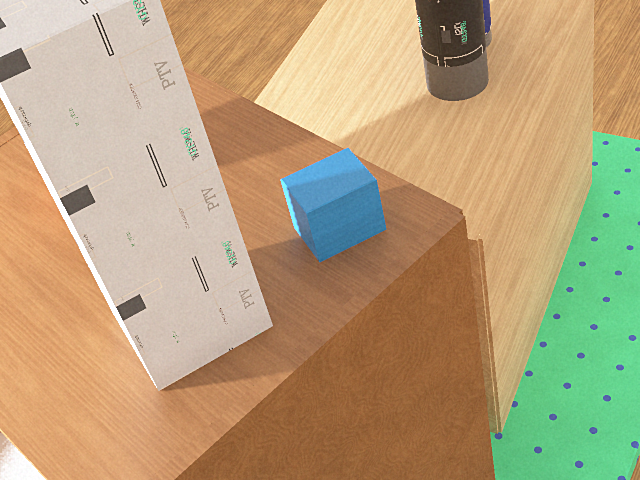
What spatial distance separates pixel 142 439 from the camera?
499 millimetres

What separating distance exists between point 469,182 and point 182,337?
0.411 m

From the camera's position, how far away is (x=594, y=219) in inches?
46.43

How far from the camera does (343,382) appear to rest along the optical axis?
55.0 centimetres

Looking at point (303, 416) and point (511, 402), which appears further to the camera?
point (511, 402)

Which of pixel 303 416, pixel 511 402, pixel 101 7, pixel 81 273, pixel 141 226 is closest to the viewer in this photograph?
pixel 101 7

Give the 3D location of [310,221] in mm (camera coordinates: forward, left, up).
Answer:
(539, 5, 10)

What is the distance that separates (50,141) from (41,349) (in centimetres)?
19.2

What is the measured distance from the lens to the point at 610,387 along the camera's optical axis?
1013mm

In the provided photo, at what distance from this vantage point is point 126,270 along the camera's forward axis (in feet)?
1.510

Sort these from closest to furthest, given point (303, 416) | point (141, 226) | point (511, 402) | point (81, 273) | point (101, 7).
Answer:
point (101, 7) → point (141, 226) → point (303, 416) → point (81, 273) → point (511, 402)

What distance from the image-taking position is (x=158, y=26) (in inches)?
15.62

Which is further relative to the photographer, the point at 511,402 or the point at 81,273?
the point at 511,402

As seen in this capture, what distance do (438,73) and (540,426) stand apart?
37.2cm

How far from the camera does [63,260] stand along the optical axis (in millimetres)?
605

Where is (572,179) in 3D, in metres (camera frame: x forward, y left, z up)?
(1.104, -0.284, 0.068)

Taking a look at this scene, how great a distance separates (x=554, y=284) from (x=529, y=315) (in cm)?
11.1

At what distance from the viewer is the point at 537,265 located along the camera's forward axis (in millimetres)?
1014

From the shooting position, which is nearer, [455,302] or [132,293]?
[132,293]

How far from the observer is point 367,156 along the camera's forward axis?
89.8 centimetres

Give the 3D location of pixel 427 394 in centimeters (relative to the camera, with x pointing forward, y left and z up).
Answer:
(62.8, -6.9, -9.9)

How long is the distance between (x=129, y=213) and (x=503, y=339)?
56.5 cm

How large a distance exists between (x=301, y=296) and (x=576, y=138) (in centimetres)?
62.8
